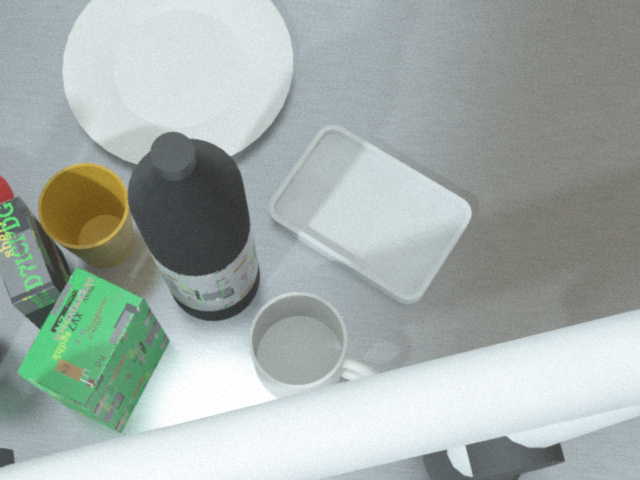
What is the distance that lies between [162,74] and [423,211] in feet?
0.987

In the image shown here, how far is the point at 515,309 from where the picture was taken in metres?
1.013

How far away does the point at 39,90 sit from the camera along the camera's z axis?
1.084 m

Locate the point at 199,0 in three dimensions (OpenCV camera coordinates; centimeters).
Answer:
(-12.6, -25.0, 110.7)

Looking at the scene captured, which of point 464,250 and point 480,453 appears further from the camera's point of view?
point 464,250

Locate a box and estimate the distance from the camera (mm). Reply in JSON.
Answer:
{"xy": [30, 262], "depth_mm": 858}

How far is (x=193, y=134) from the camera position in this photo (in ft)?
3.478

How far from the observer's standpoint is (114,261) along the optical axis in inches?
39.63

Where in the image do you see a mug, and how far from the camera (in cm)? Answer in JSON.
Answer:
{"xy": [301, 345], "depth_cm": 99.8}

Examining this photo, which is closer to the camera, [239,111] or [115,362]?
[115,362]

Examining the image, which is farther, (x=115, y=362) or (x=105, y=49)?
(x=105, y=49)

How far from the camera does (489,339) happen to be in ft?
3.295

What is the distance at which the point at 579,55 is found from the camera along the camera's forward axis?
3.597ft

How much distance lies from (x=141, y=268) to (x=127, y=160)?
109 mm

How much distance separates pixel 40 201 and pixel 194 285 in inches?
6.56

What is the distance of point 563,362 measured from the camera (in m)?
0.594

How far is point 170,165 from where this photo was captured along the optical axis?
724 mm

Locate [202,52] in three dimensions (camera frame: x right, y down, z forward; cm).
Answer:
(-12.1, -19.3, 109.3)

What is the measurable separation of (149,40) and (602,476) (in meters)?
0.618
